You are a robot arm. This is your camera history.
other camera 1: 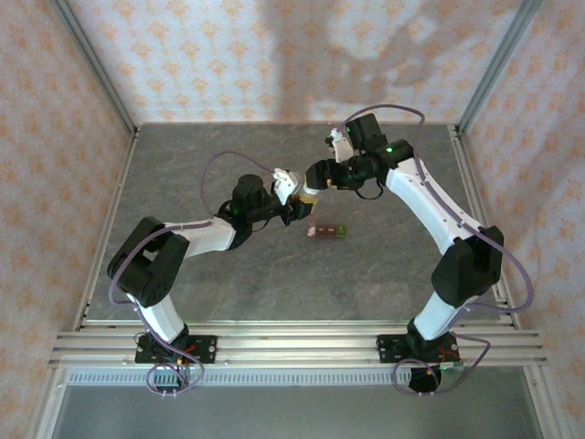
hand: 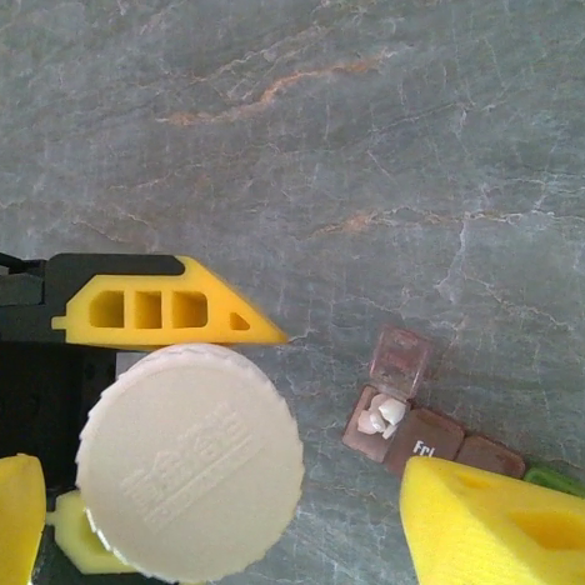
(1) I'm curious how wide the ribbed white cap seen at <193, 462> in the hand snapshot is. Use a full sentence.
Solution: The width across the ribbed white cap seen at <193, 462> in the hand snapshot works out to 4.1cm.
